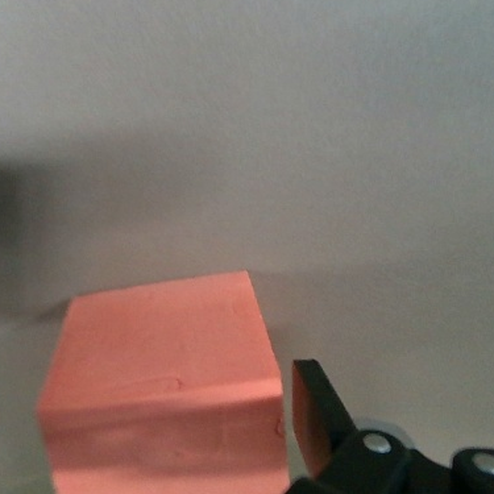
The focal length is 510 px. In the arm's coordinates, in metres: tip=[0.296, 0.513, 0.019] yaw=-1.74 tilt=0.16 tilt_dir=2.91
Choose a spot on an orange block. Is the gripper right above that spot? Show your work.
Orange block: pixel (162, 401)
Where the gripper would land: (144, 368)
Error right in the image ≈ 0.008 m
Error up in the image ≈ 0.021 m, ignoring height (the point only appears below the landing spot because of the viewpoint)
Image right, in the arm's axes = (cos(yaw), sin(yaw)) = (cos(-1.74), sin(-1.74)) = (-0.168, -0.986)
Image up, in the arm's axes = (-sin(yaw), cos(yaw)) = (0.986, -0.168)
Move = error right × image right + error up × image up = 0.008 × (-0.168, -0.986) + 0.021 × (0.986, -0.168) = (0.019, -0.011) m
New position = tip + move = (0.296, 0.513) + (0.019, -0.011) = (0.315, 0.502) m
Distance to move = √(0.019² + (-0.011)²) = 0.022 m
Lined up (within 0.02 m)? 0.022 ≥ 0.02, so no
